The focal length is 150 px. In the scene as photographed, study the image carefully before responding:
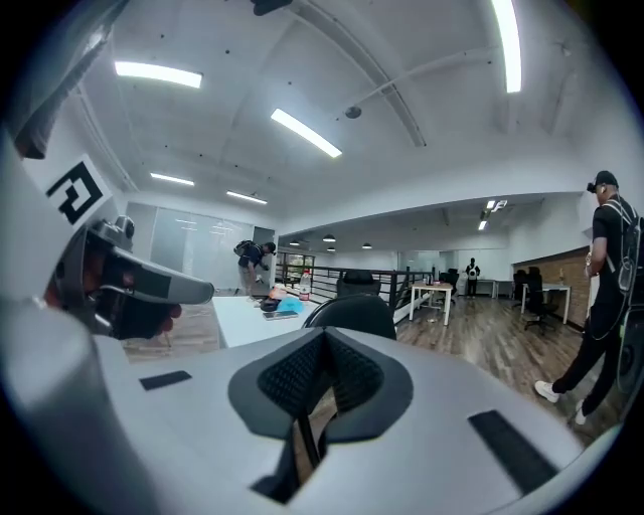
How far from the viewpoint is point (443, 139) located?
6.784 ft

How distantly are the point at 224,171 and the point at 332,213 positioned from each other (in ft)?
12.14

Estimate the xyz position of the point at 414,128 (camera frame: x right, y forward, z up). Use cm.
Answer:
(161.5, 200.5, 219.8)

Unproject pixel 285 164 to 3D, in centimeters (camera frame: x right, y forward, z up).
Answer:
(-105.3, 388.7, 248.0)

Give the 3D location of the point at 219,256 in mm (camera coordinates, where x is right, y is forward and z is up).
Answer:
(-3527, 4656, -160)

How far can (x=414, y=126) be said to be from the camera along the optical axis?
6.445 feet

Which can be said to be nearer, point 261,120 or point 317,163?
point 261,120

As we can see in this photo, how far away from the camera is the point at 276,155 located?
11.514 ft

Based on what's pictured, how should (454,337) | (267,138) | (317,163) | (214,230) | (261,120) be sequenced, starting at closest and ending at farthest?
1. (454,337)
2. (261,120)
3. (267,138)
4. (317,163)
5. (214,230)

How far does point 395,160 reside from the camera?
9.296 feet

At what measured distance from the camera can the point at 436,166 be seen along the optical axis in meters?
2.24

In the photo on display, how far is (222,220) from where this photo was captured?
15.544 feet

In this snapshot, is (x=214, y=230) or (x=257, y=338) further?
(x=214, y=230)

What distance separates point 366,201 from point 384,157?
1.13 metres

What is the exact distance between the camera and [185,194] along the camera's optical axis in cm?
388.1

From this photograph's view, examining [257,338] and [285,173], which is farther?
[285,173]

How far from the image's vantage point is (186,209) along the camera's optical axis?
12.918 feet

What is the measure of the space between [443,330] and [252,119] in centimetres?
548.0

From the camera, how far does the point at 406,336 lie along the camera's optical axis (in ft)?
6.74

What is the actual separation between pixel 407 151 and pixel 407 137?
310 mm

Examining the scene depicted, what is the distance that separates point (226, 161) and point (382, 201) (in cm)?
438.4

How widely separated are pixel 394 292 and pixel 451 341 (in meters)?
1.31

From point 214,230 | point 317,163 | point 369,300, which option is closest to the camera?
point 369,300
